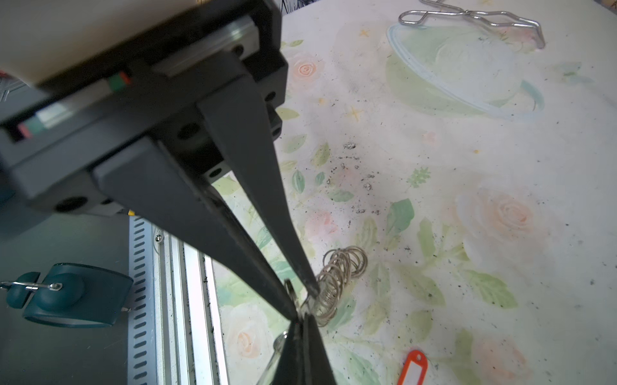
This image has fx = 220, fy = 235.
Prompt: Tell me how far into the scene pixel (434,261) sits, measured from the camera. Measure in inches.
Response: 10.1 inches from the camera.

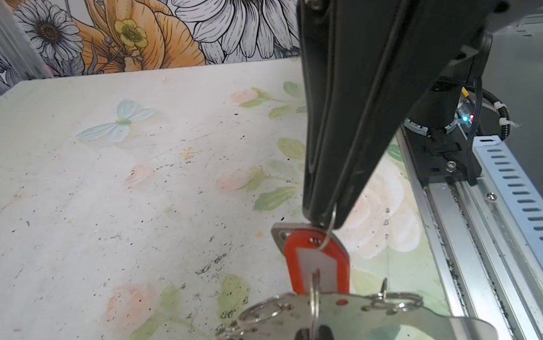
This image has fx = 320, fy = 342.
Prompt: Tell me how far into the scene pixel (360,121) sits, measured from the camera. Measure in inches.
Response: 2.9 inches from the camera.

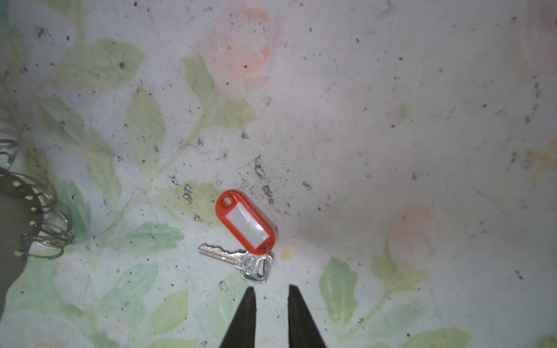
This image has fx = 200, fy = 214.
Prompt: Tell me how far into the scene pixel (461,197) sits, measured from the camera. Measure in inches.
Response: 5.3 inches from the camera.

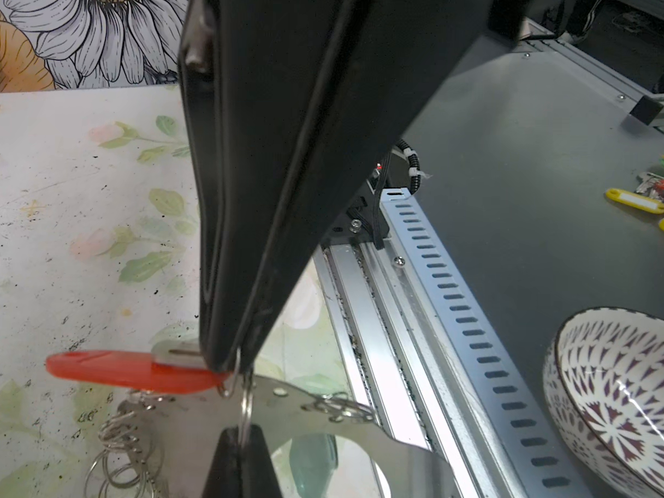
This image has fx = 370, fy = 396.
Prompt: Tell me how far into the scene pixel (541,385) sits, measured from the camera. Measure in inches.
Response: 12.5 inches from the camera.

